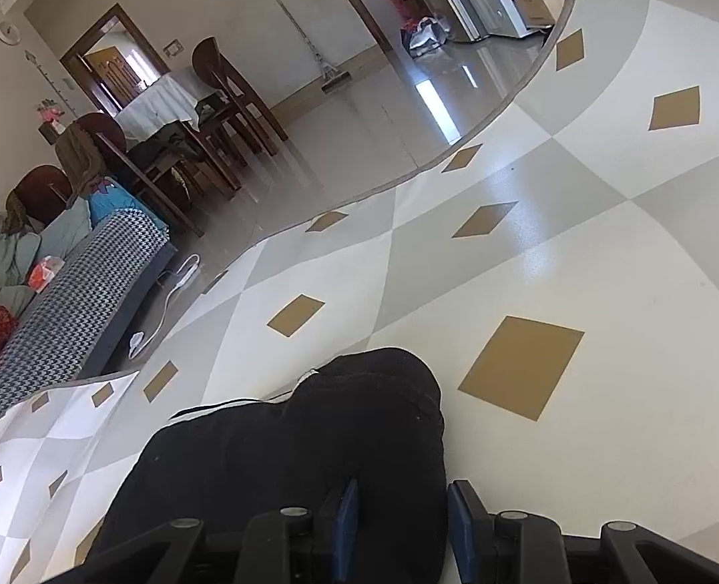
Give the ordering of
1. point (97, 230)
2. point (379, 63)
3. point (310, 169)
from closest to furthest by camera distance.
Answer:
point (97, 230), point (310, 169), point (379, 63)

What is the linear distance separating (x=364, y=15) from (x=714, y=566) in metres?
4.995

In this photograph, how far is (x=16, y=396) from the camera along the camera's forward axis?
41.78 inches

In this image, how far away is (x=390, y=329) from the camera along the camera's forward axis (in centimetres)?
29.9

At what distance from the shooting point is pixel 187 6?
3.967 metres

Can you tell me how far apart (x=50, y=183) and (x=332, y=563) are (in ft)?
8.488

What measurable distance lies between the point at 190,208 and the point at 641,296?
8.053ft

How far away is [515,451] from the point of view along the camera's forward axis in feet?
0.541

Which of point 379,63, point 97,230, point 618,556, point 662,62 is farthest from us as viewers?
point 379,63

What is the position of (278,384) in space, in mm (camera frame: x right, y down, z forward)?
(-58, 65, 350)

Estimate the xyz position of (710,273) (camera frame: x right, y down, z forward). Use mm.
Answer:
(143, -13, 168)

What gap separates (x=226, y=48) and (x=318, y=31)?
86.6 cm

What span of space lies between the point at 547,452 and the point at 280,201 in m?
1.967

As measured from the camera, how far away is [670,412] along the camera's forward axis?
137 mm

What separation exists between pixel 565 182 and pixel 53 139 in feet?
11.289

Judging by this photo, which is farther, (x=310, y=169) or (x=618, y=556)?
(x=310, y=169)

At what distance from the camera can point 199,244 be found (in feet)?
7.196

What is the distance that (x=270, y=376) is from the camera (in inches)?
14.39

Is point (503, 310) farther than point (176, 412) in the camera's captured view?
No

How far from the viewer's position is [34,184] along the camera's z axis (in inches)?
80.43

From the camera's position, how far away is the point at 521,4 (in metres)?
1.783

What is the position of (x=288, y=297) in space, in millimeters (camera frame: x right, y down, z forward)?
(-66, 4, 461)

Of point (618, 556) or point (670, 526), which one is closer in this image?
point (618, 556)
